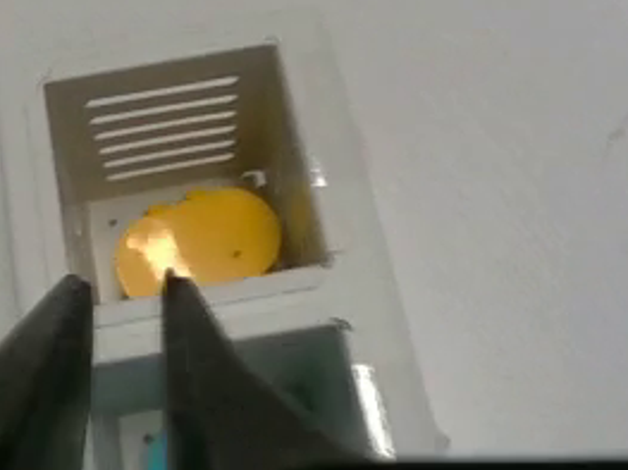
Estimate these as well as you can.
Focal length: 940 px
1. Find the distance between the point at x=149, y=263 and the camera.
A) 13.6 in B) 6.4 in
A
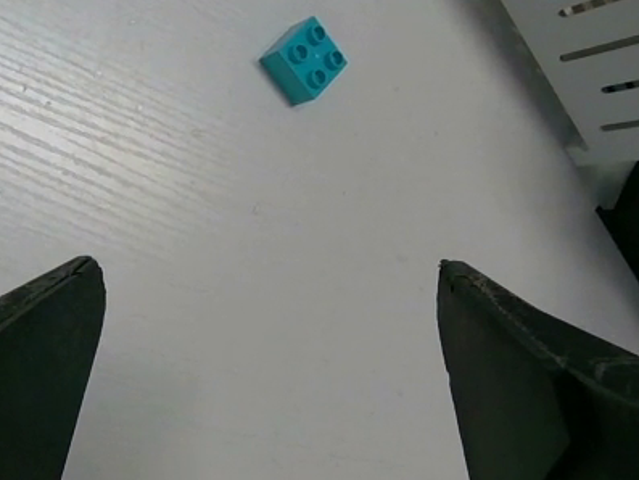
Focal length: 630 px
2. Find the distance between the point at x=150, y=326 and the camera.
A) 30.0 in B) 18.6 in C) 11.5 in D) 7.1 in
C
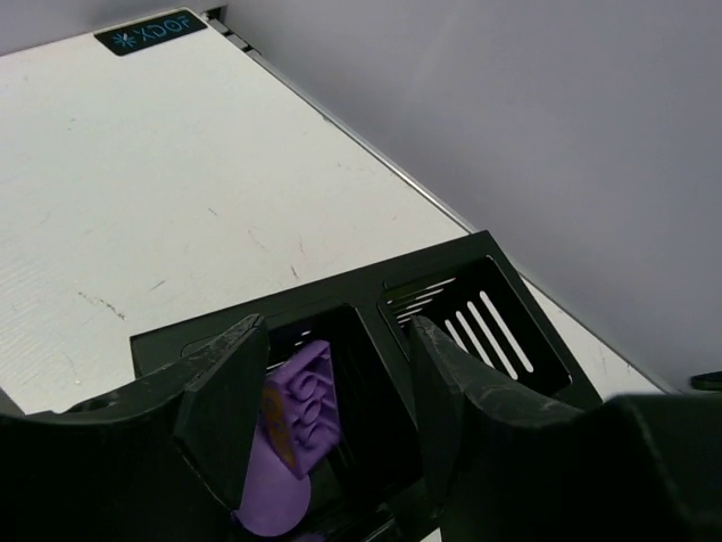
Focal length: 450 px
3. Find the distance between the point at x=431, y=63 and the camera.
A) 7.8 in B) 16.8 in
B
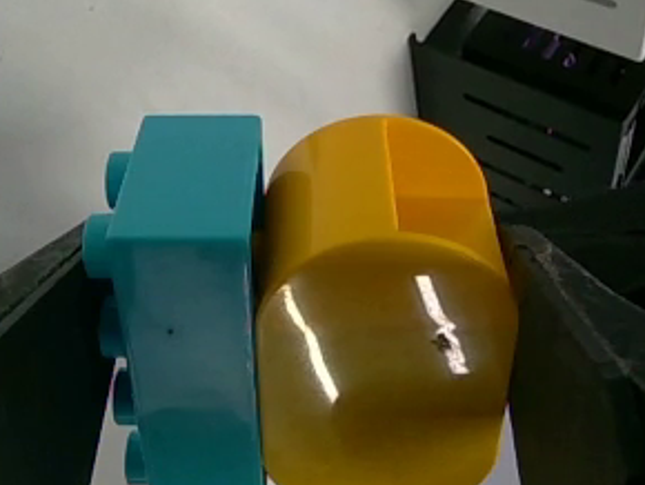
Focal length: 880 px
4. Find the distance between the point at x=78, y=245 and the camera.
A) 9.0 in B) 5.1 in
B
